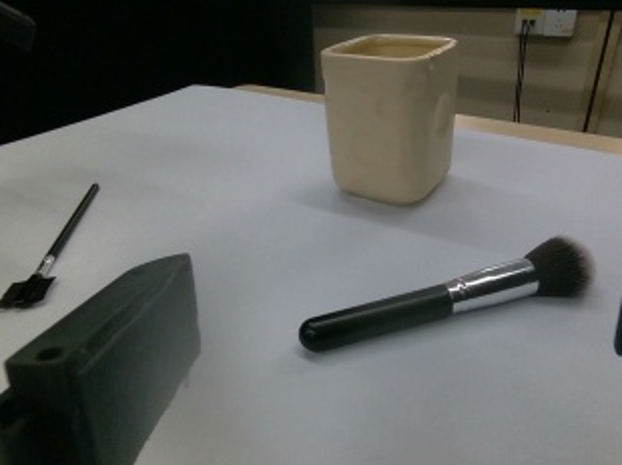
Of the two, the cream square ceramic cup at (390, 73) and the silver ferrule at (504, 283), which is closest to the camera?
the silver ferrule
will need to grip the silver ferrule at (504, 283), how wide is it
0.020 m
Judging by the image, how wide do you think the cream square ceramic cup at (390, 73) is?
0.092 m
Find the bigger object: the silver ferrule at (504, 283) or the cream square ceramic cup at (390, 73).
the cream square ceramic cup
